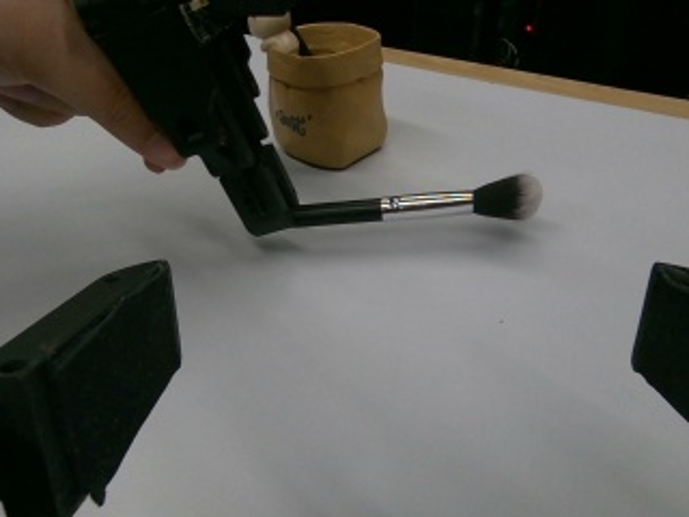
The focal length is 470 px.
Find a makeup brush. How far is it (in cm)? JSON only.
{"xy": [507, 199], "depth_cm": 24.1}
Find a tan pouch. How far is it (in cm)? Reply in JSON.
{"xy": [328, 113], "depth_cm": 29.7}
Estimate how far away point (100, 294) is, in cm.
7.5
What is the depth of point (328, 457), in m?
0.164
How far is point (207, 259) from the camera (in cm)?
25.8
